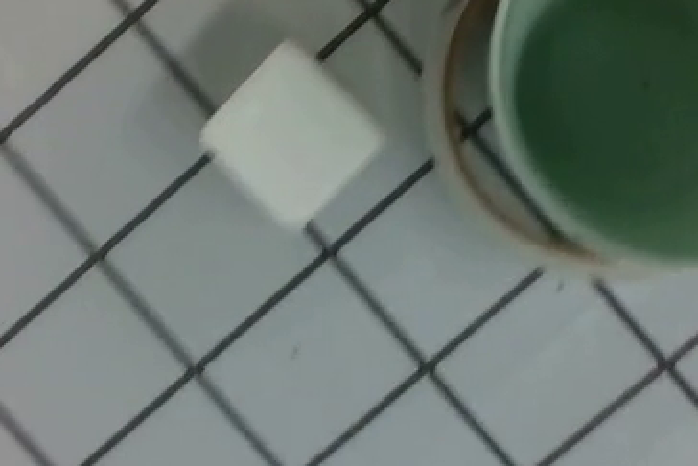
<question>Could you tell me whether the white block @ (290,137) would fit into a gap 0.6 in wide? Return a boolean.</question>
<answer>false</answer>
